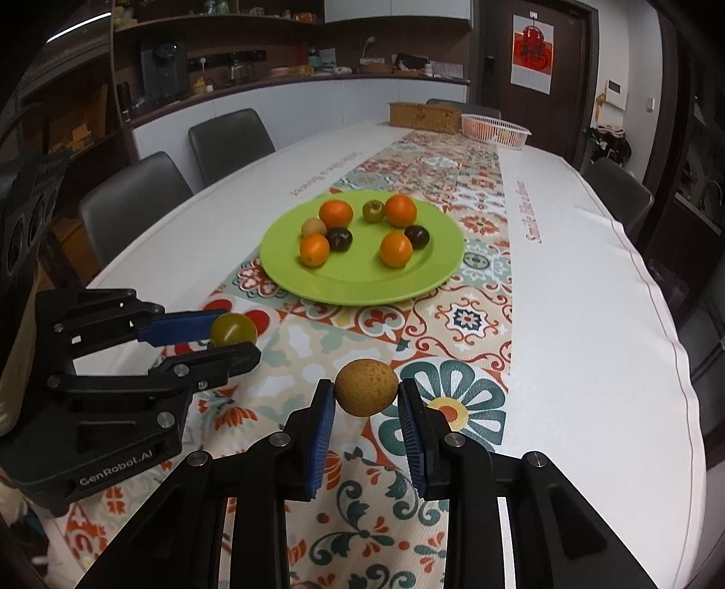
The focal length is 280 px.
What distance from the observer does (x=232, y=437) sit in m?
0.162

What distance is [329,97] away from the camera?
1.462 meters

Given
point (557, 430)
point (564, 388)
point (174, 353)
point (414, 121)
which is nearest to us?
point (557, 430)

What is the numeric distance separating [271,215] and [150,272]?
0.641 ft

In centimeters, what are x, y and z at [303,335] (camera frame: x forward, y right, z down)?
(22.3, -5.1, 1.9)

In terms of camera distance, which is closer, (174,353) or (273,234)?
(174,353)

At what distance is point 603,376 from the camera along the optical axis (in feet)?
0.592

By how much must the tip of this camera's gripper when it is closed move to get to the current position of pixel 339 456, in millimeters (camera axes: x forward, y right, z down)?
(28, -18, 53)

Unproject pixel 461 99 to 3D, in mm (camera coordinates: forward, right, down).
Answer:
(1369, 625, -1396)

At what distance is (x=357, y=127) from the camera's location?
2.846 ft

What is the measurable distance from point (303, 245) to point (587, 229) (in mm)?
468

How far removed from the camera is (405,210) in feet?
0.982

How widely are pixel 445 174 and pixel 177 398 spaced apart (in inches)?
21.50

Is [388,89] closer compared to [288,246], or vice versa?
[288,246]

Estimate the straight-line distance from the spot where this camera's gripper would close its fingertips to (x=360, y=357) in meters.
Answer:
0.079

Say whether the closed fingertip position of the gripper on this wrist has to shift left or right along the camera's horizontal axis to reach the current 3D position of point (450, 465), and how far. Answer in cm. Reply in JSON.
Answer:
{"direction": "right", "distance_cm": 2.3}

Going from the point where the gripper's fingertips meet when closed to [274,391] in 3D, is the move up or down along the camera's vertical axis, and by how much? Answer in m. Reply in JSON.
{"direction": "down", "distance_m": 0.020}

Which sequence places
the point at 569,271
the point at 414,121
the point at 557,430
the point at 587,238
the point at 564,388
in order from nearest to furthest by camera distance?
the point at 557,430 → the point at 564,388 → the point at 569,271 → the point at 587,238 → the point at 414,121

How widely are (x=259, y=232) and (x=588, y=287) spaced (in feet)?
1.395

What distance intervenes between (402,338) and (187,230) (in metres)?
0.381

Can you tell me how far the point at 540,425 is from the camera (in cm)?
16.1

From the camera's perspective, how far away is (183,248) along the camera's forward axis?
0.330 meters

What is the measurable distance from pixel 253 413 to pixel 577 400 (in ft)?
0.818

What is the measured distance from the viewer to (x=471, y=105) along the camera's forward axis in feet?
3.122

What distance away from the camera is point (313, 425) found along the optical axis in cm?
8.5

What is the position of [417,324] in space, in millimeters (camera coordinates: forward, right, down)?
(228, 41, 10)

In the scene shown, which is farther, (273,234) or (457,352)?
(273,234)
